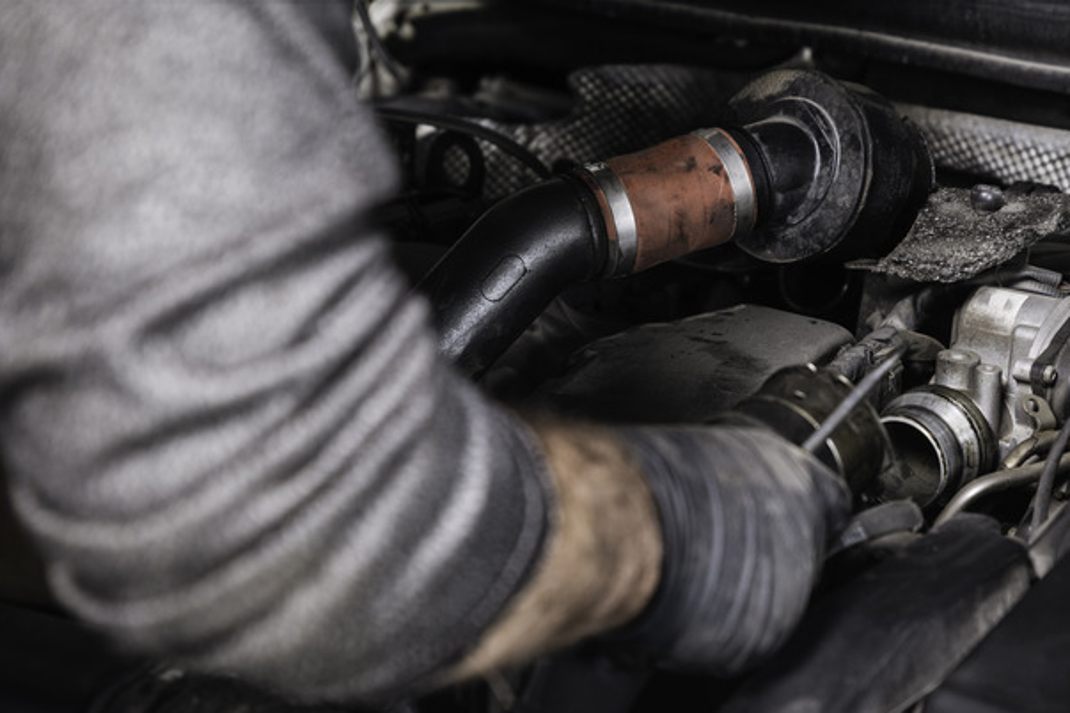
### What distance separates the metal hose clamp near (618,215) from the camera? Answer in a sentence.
I'd estimate 1.20 m.

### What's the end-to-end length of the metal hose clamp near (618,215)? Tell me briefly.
Best guess, 0.07 m.

